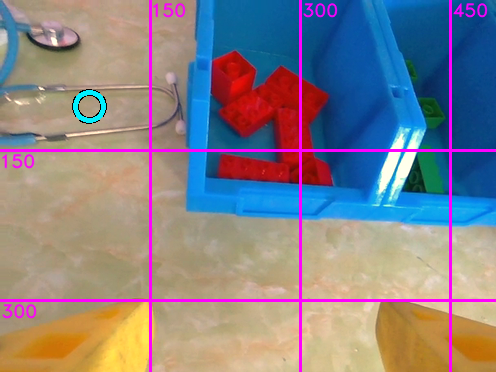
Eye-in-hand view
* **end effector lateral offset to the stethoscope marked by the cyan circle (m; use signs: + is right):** -0.170
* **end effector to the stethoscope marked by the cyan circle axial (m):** 0.236
